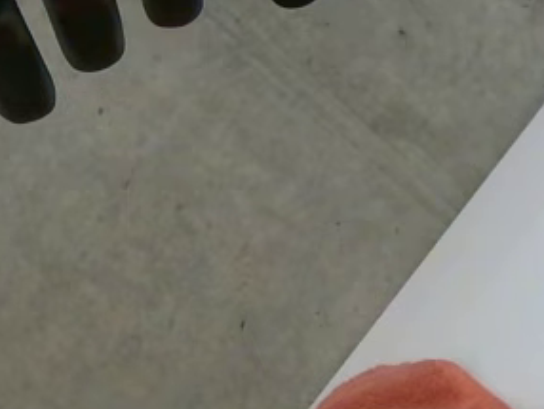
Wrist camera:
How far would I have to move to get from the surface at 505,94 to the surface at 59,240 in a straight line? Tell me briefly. Between the surface at 505,94 and the surface at 59,240, the distance is 44.2 centimetres.
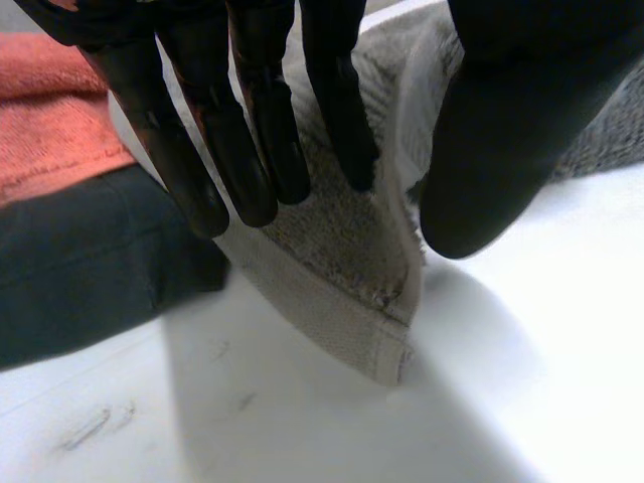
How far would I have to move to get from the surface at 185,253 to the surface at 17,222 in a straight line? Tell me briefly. Between the surface at 185,253 and the surface at 17,222, the distance is 6.7 centimetres.
